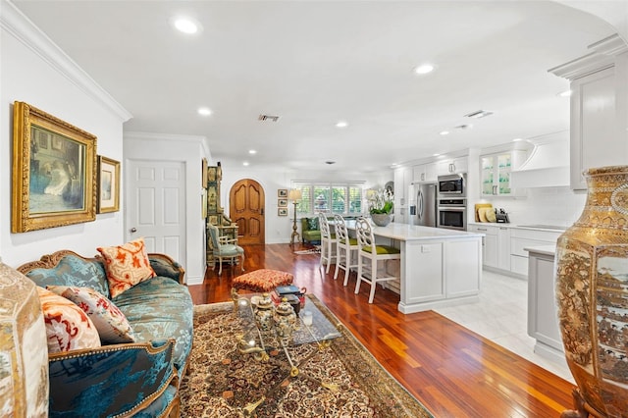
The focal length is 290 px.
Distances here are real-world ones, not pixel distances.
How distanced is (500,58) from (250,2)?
68.8 inches

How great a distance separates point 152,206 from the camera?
4.34 m

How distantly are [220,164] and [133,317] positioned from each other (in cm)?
573

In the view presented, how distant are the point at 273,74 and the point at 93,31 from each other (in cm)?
116

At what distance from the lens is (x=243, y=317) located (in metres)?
2.48

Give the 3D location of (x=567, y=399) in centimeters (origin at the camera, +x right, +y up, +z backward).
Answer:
(161, -121, -186)

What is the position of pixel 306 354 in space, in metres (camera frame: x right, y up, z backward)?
(-0.06, -1.21, -2.43)

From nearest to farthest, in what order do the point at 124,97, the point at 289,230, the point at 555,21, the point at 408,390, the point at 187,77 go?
the point at 555,21
the point at 408,390
the point at 187,77
the point at 124,97
the point at 289,230

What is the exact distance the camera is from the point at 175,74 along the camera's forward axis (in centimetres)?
234

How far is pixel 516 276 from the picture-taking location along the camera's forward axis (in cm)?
482

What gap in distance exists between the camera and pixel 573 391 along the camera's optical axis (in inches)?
54.8

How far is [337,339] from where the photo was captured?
8.75ft

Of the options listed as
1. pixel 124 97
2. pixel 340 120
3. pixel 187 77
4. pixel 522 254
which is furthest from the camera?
pixel 522 254

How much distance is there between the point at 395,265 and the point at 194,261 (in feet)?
9.93

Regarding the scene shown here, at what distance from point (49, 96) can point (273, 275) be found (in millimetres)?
2388

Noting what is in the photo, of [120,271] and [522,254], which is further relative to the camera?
[522,254]

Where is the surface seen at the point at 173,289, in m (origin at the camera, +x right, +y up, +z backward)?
(-1.23, -0.70, -2.55)

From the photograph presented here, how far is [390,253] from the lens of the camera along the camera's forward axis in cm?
374

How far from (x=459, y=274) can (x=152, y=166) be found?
4.48m

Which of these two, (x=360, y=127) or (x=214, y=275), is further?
(x=214, y=275)

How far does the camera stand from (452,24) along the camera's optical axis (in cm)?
168

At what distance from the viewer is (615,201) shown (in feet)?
4.00
